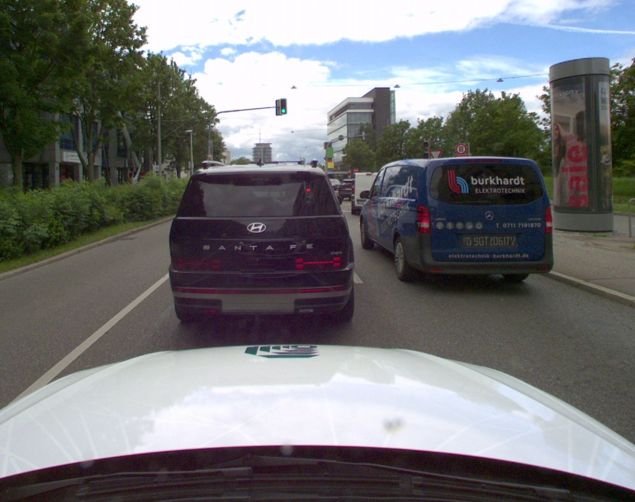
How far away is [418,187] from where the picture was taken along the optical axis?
6.10 metres

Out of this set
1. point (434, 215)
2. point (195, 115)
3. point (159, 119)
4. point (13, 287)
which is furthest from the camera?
point (195, 115)

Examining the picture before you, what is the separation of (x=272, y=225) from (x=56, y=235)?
8811 millimetres

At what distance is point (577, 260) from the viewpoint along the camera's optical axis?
8129 millimetres

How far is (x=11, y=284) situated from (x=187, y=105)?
4049 centimetres

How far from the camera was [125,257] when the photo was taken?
933cm

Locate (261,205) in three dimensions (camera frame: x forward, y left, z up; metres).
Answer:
(4.01, 0.53, 0.42)

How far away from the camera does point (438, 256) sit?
601cm

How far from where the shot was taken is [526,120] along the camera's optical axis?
42.5 meters

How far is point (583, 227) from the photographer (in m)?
13.1

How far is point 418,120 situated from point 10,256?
186 ft

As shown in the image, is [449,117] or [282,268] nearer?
[282,268]

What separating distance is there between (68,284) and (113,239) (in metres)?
5.95

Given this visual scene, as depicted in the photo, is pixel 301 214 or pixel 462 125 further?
pixel 462 125

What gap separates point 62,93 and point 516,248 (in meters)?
21.7

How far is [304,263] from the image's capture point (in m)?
4.00

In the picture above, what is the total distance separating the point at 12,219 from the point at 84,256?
1724 mm

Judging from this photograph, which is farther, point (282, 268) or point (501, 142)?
point (501, 142)

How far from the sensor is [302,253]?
3.99 meters

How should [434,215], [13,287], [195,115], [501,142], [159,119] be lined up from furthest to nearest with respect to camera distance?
[195,115]
[501,142]
[159,119]
[13,287]
[434,215]

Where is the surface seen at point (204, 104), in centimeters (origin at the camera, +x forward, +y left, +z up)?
(5288, 1449, 1823)

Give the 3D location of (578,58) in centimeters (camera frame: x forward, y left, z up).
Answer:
(1237, -724, 534)

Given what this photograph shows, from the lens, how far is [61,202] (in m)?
10.6
